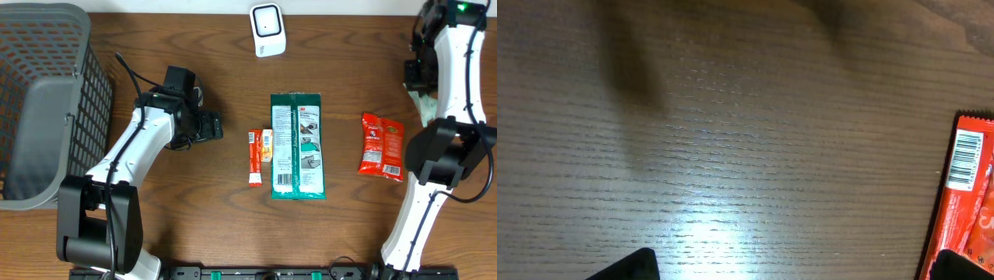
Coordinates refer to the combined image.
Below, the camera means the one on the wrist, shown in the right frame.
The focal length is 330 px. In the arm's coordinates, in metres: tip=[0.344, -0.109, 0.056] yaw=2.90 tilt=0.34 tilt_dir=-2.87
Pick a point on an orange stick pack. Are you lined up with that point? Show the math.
Orange stick pack: pixel (966, 212)
Going straight down, the gripper lands at: (749, 183)
Gap right in the image ≈ 0.124 m
Gap up in the image ≈ -0.027 m
Image right, in the arm's axes = (cos(yaw), sin(yaw)) = (cos(2.90), sin(2.90)) = (-0.971, 0.239)
Image up, in the arm's axes = (-sin(yaw), cos(yaw)) = (-0.239, -0.971)
Move = gap right · image right + gap up · image up = 0.124 · (-0.971, 0.239) + (-0.027) · (-0.239, -0.971) = (-0.114, 0.056) m
Target = tip + move = (0.344, -0.109) + (-0.114, 0.056) = (0.230, -0.053) m
Distance to move = √((-0.114)² + 0.056²) = 0.127 m
Lined up (within 0.02 m)? 0.127 ≥ 0.02, so no
